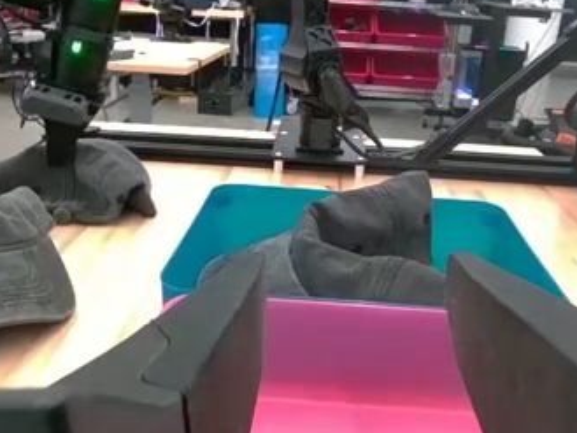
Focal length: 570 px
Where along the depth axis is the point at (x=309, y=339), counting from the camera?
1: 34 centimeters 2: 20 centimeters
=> 1
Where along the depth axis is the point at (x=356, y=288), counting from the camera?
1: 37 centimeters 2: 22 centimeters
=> 1
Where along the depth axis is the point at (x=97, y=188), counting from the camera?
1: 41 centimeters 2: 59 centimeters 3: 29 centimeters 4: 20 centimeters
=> 2
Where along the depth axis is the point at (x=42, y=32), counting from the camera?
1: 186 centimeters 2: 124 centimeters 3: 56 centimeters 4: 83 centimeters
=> 3
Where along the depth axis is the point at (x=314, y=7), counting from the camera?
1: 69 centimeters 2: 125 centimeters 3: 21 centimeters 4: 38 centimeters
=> 1
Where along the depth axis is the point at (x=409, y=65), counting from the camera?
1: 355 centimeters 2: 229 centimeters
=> 1
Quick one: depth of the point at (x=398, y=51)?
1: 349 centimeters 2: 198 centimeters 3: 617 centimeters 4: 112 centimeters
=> 1
